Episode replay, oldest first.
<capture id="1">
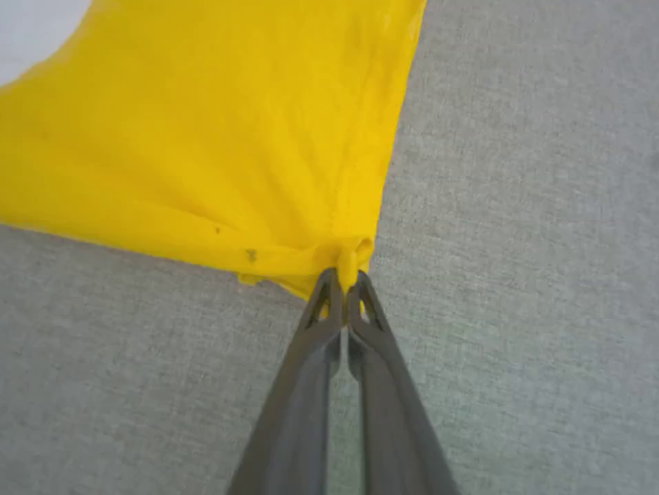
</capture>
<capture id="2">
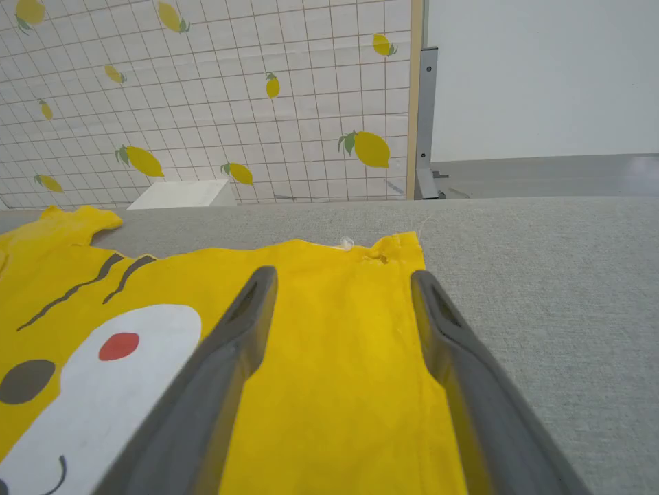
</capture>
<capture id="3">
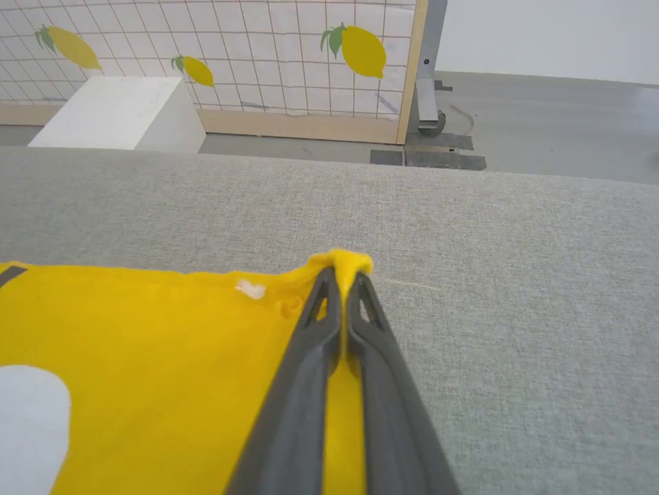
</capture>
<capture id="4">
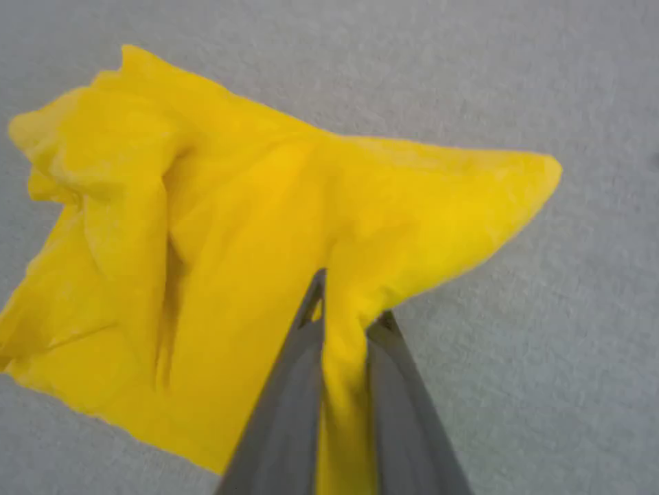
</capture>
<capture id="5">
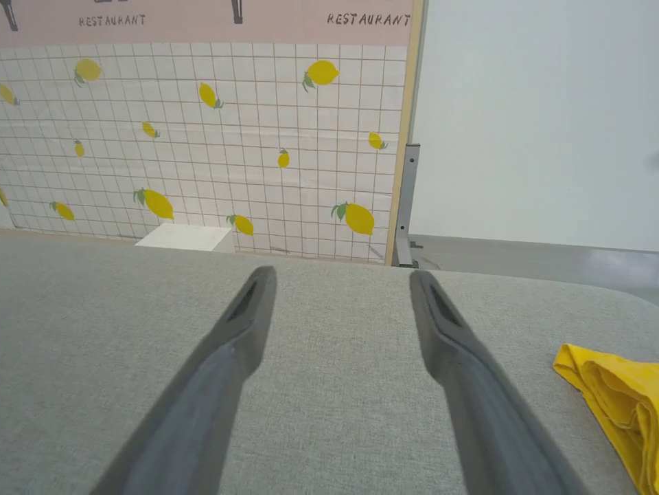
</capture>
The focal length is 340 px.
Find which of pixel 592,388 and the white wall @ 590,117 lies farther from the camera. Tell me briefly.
Probably the white wall @ 590,117.
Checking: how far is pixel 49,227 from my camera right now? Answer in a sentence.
The camera is 110.1 centimetres from pixel 49,227.
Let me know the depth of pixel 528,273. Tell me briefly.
111.2 centimetres from the camera.
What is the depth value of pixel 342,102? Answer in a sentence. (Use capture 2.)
It's about 71.7 centimetres away.
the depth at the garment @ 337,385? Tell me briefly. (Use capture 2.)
Close to 16.8 centimetres.
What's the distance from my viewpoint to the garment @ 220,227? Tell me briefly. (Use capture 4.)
14.4 centimetres or so.
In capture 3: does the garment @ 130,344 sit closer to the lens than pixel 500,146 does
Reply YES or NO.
YES.
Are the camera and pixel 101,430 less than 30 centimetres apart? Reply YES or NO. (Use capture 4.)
YES.
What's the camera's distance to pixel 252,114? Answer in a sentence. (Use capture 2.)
That's 76.2 centimetres.
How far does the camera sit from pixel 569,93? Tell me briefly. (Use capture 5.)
84.8 centimetres.
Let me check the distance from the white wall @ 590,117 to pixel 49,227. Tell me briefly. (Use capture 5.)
Best guess: 165.3 centimetres.
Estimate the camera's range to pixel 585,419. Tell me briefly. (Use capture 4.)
Close to 11.9 centimetres.
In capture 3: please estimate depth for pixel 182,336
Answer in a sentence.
That's 15.6 centimetres.
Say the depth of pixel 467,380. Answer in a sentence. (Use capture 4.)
I'd say 12.8 centimetres.
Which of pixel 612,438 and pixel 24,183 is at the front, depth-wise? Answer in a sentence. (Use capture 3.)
It's pixel 612,438.
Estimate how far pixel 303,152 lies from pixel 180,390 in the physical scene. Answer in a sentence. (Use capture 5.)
It comes to 83.5 centimetres.
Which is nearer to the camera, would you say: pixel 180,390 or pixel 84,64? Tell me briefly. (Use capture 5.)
Pixel 180,390, by the look of it.
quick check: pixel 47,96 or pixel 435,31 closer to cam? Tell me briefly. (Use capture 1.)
Pixel 47,96, I think.
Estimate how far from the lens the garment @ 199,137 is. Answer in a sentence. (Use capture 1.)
I'd estimate 12.3 centimetres.
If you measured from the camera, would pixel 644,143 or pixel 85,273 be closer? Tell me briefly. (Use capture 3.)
Looks like pixel 85,273.
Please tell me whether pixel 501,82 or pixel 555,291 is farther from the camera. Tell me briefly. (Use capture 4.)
Looks like pixel 501,82.
